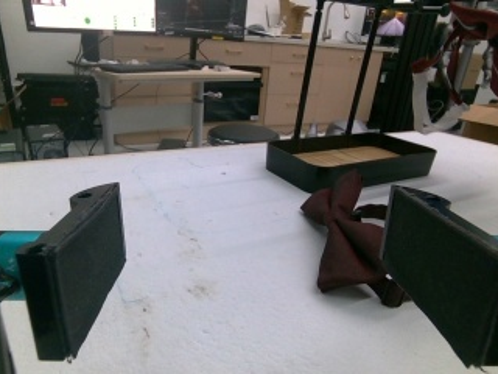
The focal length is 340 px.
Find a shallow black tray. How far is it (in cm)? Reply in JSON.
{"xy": [310, 176], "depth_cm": 33.6}
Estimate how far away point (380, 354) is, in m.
0.164
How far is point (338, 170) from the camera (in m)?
0.332
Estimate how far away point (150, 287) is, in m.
0.200
